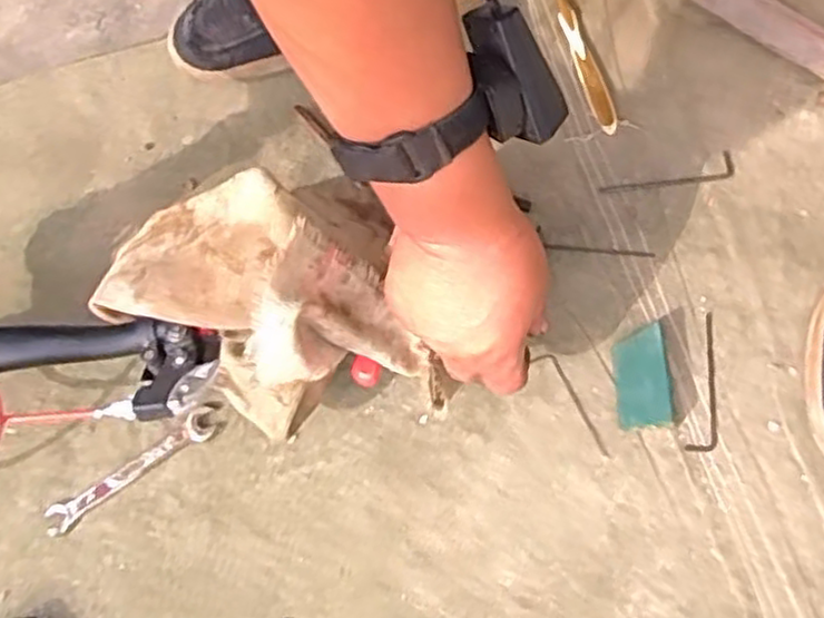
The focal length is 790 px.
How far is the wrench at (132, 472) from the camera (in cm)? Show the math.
Edge pixels: (46, 527), (218, 411)
Physical size across the view ≈ 13.4 cm
Size in pixels = √((218 − 46)² + (527 − 411)²) = 207 px
Depth = focal length × physical size ÷ size in pixels = 790 × 13.4 ÷ 207 = 51.1 cm
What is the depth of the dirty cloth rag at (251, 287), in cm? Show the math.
Edge pixels: (90, 299), (455, 386)
Physical size across the view ≈ 22.3 cm
Size in pixels = √((455 − 90)² + (386 − 299)²) = 375 px
Depth = focal length × physical size ÷ size in pixels = 790 × 22.3 ÷ 375 = 47.0 cm
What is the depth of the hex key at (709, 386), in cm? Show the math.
Edge pixels: (710, 312), (688, 452)
Physical size across the view ≈ 9.5 cm
Size in pixels = √((710 − 688)² + (452 − 312)²) = 142 px
Depth = focal length × physical size ÷ size in pixels = 790 × 9.5 ÷ 142 = 52.9 cm
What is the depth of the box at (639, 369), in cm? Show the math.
Edge pixels: (639, 326), (651, 428)
Physical size across the view ≈ 6.7 cm
Size in pixels = √((651 − 639)² + (428 − 326)²) = 103 px
Depth = focal length × physical size ÷ size in pixels = 790 × 6.7 ÷ 103 = 51.4 cm
